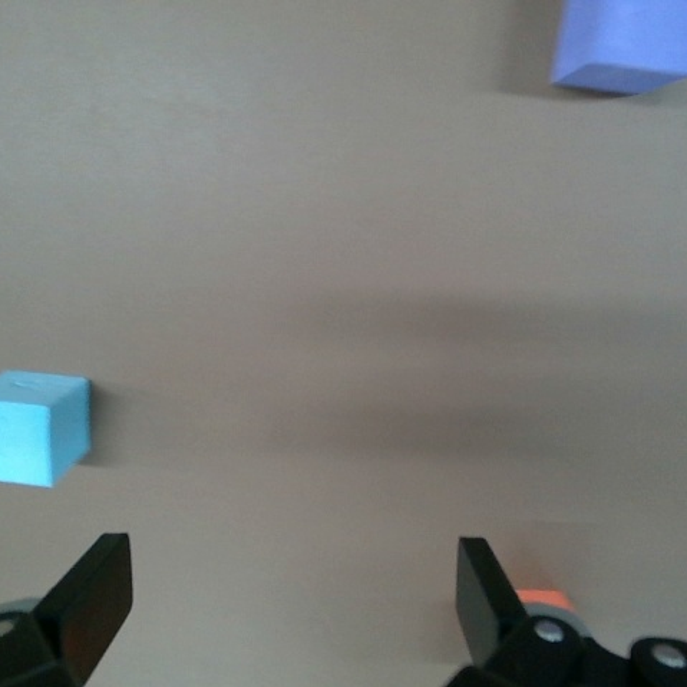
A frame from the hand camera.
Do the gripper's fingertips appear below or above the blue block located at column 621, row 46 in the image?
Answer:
below
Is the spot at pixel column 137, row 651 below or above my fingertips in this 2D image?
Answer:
below
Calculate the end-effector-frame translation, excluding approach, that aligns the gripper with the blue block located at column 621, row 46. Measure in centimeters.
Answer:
17.2 centimetres to the right, then 21.0 centimetres up
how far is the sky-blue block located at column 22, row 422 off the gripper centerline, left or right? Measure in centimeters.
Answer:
19.7 centimetres to the left
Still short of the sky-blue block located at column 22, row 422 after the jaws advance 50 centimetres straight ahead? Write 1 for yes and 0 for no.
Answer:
0
